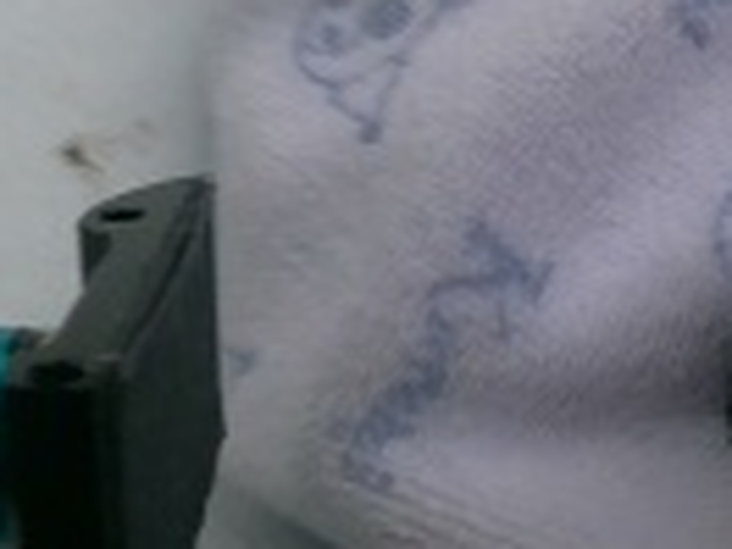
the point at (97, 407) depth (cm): 7.4
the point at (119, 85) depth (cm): 16.8
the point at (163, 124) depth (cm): 16.6
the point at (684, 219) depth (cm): 12.4
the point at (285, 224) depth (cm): 12.8
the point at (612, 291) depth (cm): 11.9
